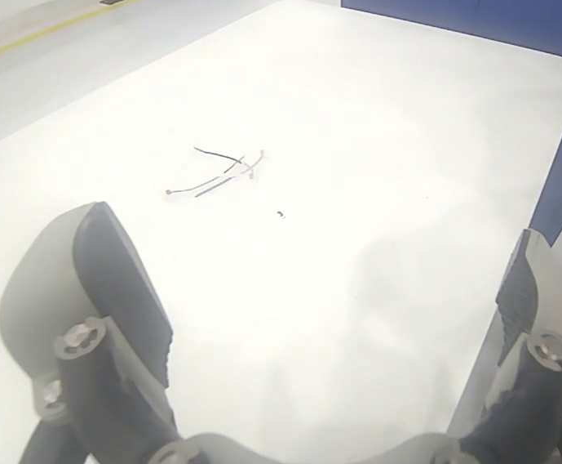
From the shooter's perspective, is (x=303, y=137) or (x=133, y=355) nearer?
(x=133, y=355)

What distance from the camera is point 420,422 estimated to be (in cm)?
24.9

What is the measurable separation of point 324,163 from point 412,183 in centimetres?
10.0

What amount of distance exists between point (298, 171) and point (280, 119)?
10.9cm

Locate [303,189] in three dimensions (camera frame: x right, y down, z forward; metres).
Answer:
(0.023, -0.045, 0.412)

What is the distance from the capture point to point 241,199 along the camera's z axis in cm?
41.1

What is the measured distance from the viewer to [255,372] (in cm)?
28.7

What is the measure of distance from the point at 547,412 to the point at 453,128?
45.8cm

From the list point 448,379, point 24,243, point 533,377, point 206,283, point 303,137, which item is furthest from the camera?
point 303,137

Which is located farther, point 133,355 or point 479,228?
point 479,228

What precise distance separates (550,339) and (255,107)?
0.50 metres

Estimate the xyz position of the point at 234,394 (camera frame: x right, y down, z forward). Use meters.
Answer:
(-0.032, 0.112, 0.279)

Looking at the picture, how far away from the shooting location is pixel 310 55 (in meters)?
0.62

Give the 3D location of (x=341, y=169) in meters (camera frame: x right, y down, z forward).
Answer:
(0.067, -0.069, 0.428)

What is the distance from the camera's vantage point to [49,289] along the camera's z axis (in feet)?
0.29

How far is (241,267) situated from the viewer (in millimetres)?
352

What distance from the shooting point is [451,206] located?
373 millimetres

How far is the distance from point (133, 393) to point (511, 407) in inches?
2.81

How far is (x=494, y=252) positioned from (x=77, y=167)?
46.0 centimetres

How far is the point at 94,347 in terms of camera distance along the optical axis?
0.262ft

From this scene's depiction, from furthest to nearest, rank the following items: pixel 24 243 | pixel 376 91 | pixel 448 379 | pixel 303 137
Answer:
pixel 376 91, pixel 303 137, pixel 24 243, pixel 448 379

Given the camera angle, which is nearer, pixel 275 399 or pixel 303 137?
pixel 275 399

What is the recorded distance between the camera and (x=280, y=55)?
2.062 ft
